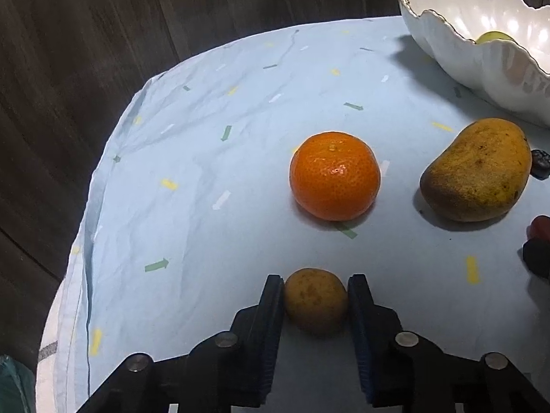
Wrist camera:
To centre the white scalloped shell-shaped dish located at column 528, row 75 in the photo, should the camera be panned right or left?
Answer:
right
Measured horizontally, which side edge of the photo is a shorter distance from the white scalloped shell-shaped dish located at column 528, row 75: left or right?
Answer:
right
